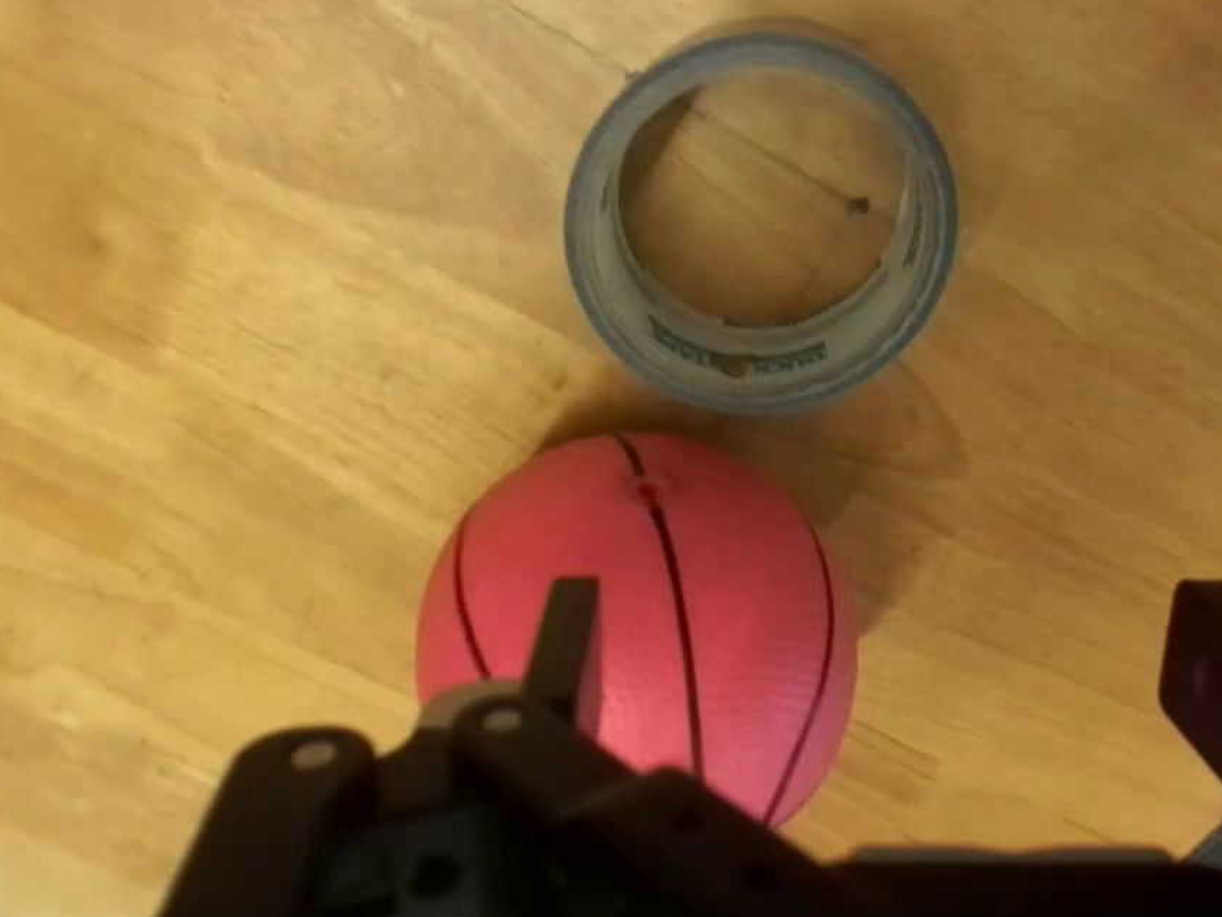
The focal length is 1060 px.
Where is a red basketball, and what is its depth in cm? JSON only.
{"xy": [647, 512], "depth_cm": 24.7}
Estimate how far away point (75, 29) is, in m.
0.286
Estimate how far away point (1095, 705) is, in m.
0.359
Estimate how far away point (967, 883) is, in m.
0.093
